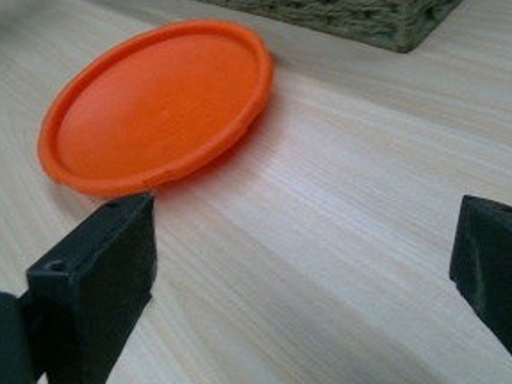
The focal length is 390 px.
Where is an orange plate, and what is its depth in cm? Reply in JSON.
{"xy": [165, 100], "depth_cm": 25.4}
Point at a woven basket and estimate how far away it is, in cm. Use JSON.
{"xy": [380, 8], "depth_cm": 21.8}
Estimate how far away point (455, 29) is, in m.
0.232
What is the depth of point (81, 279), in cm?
6.3
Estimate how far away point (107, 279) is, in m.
0.072
